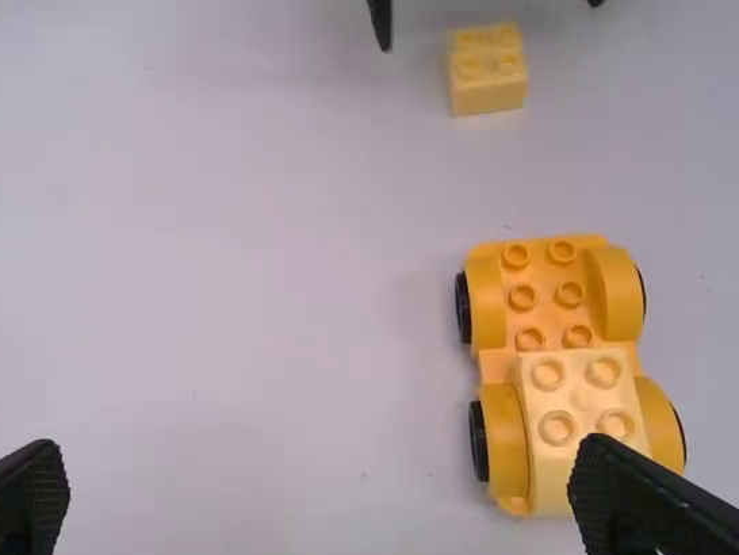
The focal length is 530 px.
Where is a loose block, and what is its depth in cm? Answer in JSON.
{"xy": [489, 71], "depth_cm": 23.5}
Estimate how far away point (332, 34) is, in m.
0.286
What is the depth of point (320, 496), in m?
0.197
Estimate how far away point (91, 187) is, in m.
0.278
